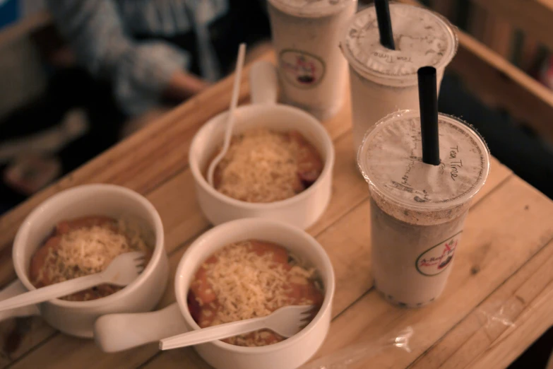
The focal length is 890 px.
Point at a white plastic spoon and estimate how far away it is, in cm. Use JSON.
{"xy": [230, 114], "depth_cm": 78.3}
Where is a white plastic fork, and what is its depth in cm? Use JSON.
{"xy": [272, 322], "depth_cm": 65.9}
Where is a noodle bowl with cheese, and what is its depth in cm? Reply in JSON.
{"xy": [251, 288], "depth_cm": 67.3}
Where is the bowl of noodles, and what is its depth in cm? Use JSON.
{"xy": [90, 251], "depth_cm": 69.8}
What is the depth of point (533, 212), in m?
0.75
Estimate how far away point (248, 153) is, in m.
0.77
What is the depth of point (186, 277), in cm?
68.4
